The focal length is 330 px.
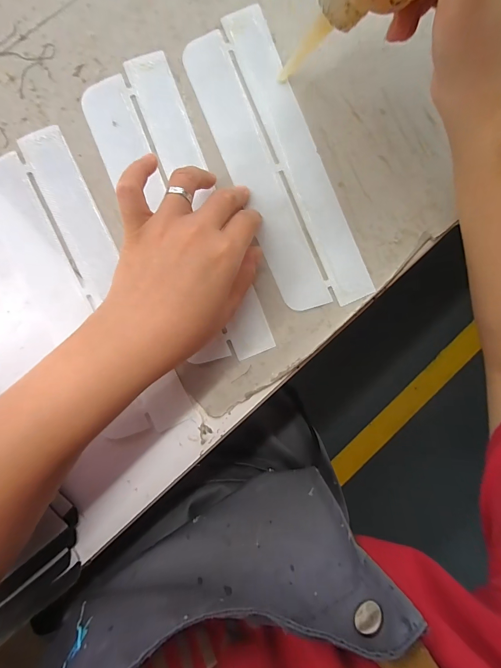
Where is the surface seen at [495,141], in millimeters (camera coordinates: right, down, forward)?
(145, -115, 194)

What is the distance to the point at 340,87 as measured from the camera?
24.4cm

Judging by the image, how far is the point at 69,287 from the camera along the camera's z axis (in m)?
0.234

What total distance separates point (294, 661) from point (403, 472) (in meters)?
1.059

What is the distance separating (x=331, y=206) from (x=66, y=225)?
19.6 cm

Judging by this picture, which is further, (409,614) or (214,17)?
(214,17)

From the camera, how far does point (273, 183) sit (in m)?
0.246

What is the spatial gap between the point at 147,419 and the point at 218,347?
2.96 inches

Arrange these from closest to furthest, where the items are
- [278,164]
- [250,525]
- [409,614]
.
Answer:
[409,614] < [250,525] < [278,164]

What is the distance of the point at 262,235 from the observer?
248 mm

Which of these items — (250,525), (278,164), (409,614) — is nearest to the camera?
(409,614)

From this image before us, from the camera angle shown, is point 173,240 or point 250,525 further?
point 250,525

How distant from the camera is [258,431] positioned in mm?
424

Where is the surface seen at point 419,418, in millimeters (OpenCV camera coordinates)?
(527, 263, 1048)

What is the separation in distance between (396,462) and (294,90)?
1126 millimetres

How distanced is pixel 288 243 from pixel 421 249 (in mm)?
107

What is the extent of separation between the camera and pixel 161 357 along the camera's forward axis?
17.2cm

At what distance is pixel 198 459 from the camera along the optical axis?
0.251 metres

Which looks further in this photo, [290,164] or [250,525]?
[290,164]

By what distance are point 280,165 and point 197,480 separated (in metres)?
0.318

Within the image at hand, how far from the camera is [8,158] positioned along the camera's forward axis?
0.224 metres

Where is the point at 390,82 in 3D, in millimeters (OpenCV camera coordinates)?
(109, -197, 252)

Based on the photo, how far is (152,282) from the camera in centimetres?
17.1
